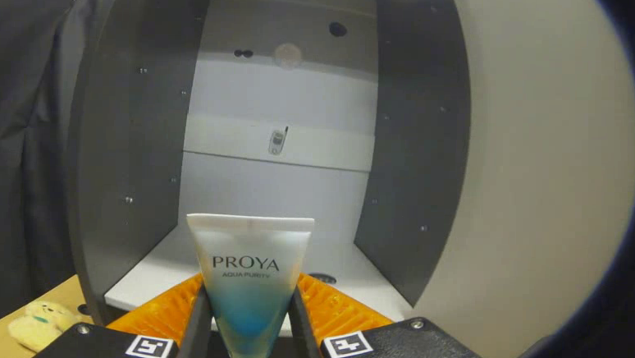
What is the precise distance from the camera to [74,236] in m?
0.147

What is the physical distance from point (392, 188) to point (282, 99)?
25.3 cm

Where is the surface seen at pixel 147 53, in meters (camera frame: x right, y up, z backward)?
(-0.186, 0.161, -0.219)

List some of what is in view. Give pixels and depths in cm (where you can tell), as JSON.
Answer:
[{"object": "cabinet door", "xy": [530, 122]}, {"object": "tube", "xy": [248, 277], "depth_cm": 10.8}]

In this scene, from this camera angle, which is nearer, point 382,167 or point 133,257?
point 133,257

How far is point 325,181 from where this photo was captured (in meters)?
0.480

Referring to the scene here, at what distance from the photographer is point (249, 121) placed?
438mm

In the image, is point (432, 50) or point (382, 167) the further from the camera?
point (382, 167)

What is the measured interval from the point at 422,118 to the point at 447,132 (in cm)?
6.4

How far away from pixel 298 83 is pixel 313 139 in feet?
0.393

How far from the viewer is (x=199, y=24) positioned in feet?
1.181

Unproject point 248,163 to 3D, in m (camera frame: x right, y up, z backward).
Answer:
(-0.119, 0.030, -0.450)

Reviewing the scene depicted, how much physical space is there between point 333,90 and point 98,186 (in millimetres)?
409

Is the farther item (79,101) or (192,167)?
(192,167)

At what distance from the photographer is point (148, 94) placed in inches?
9.86

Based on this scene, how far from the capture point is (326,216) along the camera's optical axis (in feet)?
1.613

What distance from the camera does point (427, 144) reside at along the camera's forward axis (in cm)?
30.0

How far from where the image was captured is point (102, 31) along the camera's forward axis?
0.127 meters
